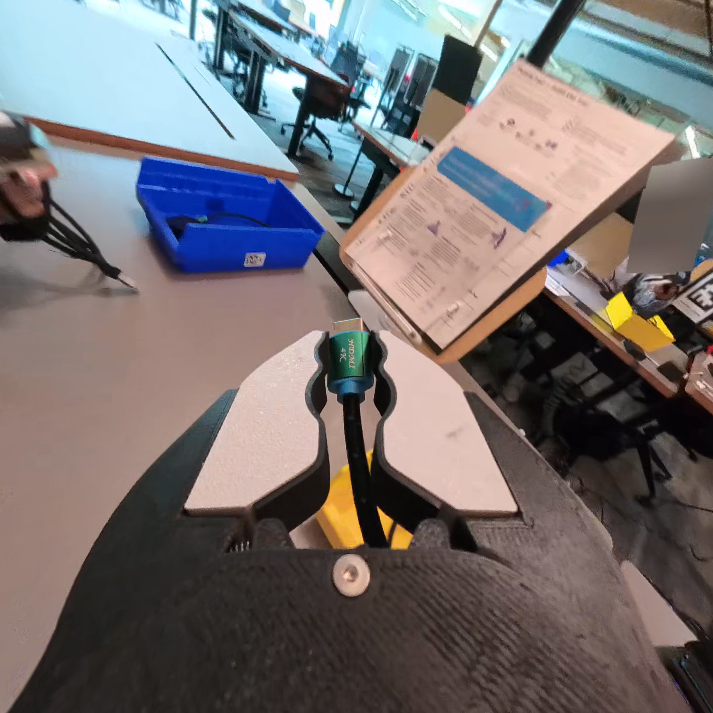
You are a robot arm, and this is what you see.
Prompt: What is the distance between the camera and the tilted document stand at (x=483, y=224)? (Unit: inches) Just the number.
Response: 20.7

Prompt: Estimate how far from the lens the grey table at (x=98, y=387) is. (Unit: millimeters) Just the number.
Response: 371

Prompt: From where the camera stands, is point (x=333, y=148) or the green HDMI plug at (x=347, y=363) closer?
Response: green HDMI plug at (x=347, y=363)

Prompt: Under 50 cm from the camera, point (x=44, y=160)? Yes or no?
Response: yes

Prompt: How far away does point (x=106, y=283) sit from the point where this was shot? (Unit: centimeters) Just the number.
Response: 47.1

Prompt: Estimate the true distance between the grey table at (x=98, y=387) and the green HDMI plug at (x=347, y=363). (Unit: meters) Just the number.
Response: 0.391

